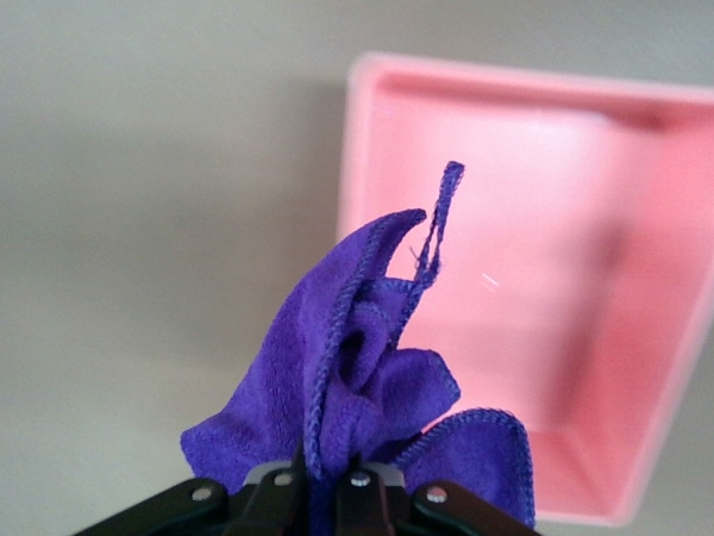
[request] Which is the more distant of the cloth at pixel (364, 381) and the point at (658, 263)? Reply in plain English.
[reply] Between the cloth at pixel (364, 381) and the point at (658, 263), the more distant from the lens is the point at (658, 263).
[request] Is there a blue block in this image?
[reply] no
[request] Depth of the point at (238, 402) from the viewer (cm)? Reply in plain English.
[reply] In this image, the depth of the point at (238, 402) is roughly 16.3 centimeters.
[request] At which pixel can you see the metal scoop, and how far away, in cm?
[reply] The camera can't see the metal scoop from here.
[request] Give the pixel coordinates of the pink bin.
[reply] (650, 299)
